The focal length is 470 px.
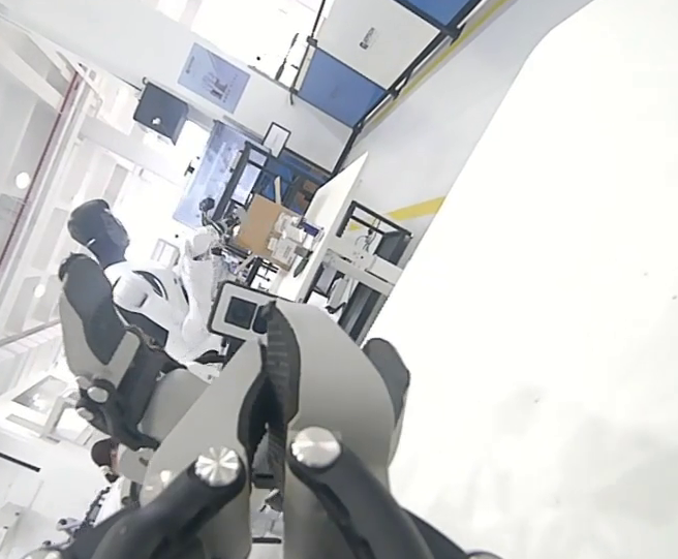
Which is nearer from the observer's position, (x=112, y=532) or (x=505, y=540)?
(x=112, y=532)

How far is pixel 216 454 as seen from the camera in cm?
8.2

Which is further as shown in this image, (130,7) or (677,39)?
(130,7)

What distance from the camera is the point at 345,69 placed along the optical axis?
196.42 inches

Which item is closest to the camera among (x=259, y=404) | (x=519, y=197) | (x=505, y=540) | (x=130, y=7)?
(x=259, y=404)

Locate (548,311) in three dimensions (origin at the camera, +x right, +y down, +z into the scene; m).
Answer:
(0.142, 0.025, 0.329)

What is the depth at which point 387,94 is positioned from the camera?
507.4cm

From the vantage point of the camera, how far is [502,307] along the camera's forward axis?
0.380 metres

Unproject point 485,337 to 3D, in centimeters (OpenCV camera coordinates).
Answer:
(11.6, 5.0, 38.0)

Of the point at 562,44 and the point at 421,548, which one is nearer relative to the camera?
the point at 421,548

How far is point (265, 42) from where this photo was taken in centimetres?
539.7

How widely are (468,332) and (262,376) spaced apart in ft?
1.052

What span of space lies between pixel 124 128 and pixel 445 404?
5530 mm

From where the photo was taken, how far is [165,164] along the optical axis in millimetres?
5010

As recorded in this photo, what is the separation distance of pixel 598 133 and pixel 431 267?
0.209 m

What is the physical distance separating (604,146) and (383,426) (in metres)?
0.349

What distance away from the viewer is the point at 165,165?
5.007 meters

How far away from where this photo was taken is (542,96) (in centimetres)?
50.0

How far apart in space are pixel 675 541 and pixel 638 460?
38 millimetres

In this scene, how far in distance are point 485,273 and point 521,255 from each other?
4.4 centimetres

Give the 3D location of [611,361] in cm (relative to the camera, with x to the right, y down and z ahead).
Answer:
(14.8, 4.7, 26.2)

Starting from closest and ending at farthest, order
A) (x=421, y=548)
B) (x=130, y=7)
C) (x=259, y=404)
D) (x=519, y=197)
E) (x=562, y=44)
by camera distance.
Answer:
1. (x=421, y=548)
2. (x=259, y=404)
3. (x=519, y=197)
4. (x=562, y=44)
5. (x=130, y=7)

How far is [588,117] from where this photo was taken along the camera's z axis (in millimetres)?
407
